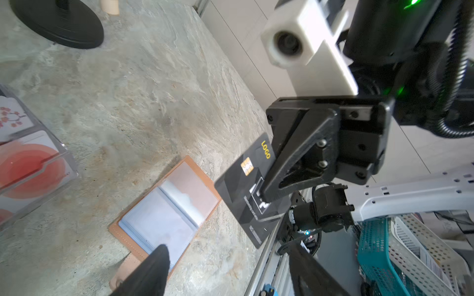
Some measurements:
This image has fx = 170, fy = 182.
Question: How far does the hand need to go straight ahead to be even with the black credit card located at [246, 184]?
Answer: 0.038 m.

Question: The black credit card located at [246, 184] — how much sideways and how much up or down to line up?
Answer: 0.012 m to the right; 0.015 m up.

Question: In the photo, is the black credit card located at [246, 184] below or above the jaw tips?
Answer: Above.

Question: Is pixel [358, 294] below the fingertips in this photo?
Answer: Yes.

